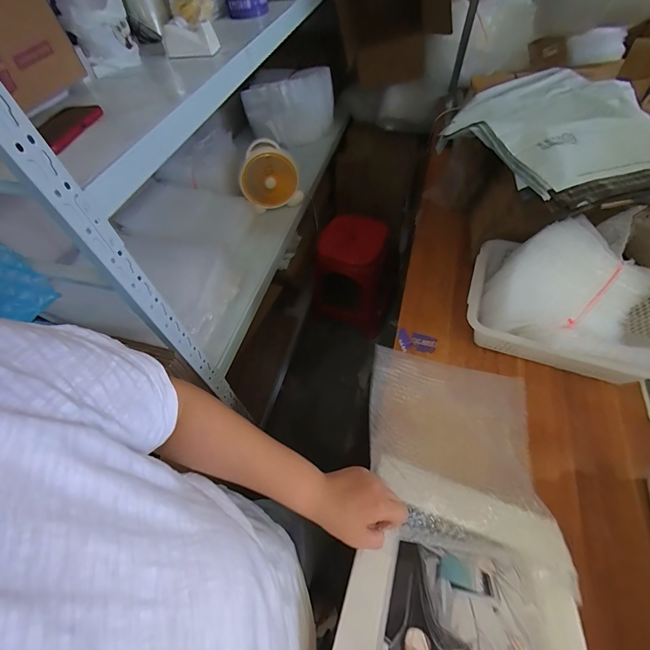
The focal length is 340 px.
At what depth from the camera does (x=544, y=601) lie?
0.394 metres

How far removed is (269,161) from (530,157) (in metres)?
0.848

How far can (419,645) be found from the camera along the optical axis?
347 mm

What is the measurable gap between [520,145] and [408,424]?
1.820ft

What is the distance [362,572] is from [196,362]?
1.893ft

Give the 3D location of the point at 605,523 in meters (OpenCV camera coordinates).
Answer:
(0.440, 0.310, 0.529)

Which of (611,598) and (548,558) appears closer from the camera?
(548,558)

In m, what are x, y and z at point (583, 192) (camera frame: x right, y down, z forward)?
(0.424, -0.218, 0.553)

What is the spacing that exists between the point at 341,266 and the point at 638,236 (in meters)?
0.965

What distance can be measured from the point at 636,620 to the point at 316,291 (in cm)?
131.7

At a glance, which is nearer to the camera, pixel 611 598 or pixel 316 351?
pixel 611 598

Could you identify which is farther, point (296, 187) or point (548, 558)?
point (296, 187)

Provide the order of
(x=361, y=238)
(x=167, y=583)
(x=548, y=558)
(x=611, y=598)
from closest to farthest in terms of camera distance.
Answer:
(x=167, y=583) → (x=548, y=558) → (x=611, y=598) → (x=361, y=238)

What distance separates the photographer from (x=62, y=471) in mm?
170

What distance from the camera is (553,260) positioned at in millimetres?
587

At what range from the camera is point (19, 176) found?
42.9cm

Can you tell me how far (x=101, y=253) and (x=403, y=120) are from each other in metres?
1.450

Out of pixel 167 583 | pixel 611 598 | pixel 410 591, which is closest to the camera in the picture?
pixel 167 583

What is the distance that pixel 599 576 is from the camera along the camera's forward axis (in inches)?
19.65

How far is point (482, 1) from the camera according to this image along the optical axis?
1219mm

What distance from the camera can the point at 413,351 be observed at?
71.6cm

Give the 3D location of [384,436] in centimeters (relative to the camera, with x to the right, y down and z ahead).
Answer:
(9.6, 18.1, 54.5)

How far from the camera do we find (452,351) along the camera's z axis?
2.357ft
